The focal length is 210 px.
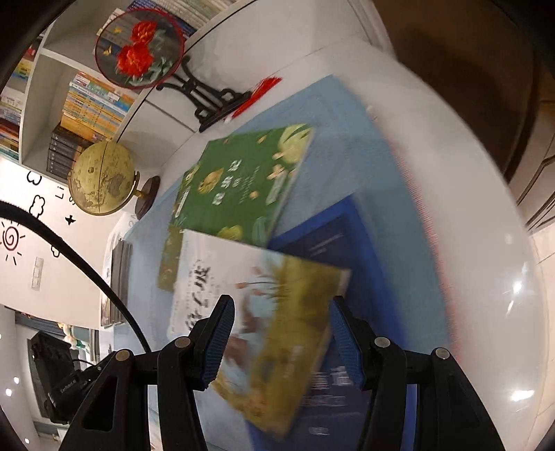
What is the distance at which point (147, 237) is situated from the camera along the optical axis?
41.5cm

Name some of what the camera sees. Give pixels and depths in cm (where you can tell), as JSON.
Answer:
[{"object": "green book", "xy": [243, 179], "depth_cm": 24.6}, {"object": "pale blue mat", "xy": [346, 114], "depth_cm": 20.0}, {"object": "dark blue book", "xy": [346, 229], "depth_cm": 16.1}, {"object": "golden globe", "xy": [102, 178], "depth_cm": 34.1}, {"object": "round red-flower ornament", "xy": [142, 49]}, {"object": "white bench", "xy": [461, 195], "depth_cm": 12.4}]

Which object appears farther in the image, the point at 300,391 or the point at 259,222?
the point at 259,222

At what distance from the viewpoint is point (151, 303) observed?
329 millimetres

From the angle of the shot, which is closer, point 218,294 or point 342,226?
point 342,226

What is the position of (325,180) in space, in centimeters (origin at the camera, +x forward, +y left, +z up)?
(18.7, -4.2, 6.0)

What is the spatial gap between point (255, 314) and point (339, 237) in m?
0.100

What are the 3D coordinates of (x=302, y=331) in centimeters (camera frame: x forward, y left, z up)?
(15.5, -1.8, -6.6)

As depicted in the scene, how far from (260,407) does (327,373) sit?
79 mm

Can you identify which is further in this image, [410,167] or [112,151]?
[112,151]

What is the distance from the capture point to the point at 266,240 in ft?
0.665

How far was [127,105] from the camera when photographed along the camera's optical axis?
1.187ft

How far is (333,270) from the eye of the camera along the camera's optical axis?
15.4 centimetres

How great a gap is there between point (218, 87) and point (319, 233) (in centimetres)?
41.6

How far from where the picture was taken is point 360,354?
69 mm

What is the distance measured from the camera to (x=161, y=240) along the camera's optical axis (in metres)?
0.360

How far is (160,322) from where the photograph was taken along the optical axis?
0.964 feet

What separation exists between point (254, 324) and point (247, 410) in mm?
93
